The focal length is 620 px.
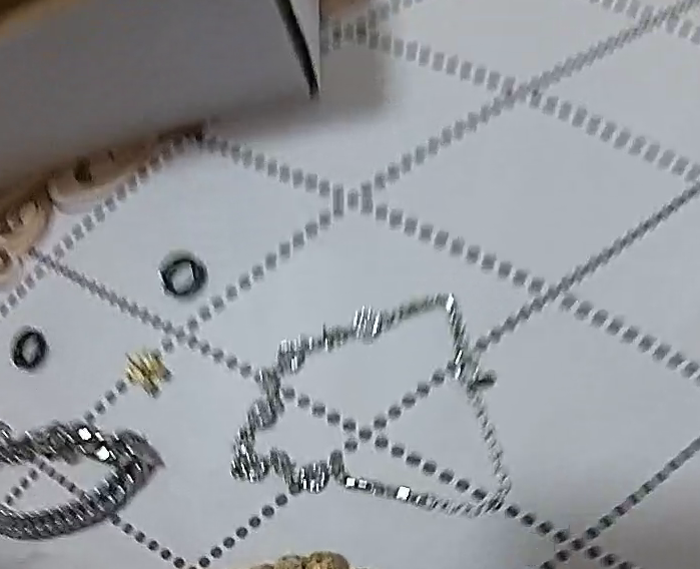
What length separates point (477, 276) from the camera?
0.167 metres

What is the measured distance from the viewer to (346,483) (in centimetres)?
15.5

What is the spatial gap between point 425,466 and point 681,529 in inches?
2.80

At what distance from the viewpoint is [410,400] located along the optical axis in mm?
159

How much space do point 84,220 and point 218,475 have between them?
0.329 ft

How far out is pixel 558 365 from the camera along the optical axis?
0.155m

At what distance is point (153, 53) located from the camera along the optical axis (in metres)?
0.165

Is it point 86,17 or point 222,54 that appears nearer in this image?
point 86,17

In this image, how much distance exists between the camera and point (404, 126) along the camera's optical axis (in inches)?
7.33

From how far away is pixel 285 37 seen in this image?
168 mm

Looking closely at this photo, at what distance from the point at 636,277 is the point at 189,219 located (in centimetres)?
13.3

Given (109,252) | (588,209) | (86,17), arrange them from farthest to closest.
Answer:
1. (109,252)
2. (588,209)
3. (86,17)

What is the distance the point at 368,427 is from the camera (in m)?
0.159

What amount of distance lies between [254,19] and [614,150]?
0.109 metres

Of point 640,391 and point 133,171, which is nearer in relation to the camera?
point 640,391

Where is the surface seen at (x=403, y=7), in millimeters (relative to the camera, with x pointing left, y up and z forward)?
(-14, 99, 203)

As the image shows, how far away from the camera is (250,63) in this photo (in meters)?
0.177

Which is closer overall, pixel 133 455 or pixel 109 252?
pixel 133 455

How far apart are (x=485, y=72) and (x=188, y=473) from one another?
15.0cm

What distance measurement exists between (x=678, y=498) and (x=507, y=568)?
0.164 ft

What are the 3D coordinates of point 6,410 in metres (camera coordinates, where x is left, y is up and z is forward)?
(0.118, -0.034, 0.184)

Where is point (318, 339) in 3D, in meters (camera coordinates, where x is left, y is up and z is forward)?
(0.008, -0.015, 0.169)

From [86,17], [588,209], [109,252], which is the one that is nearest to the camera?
[86,17]
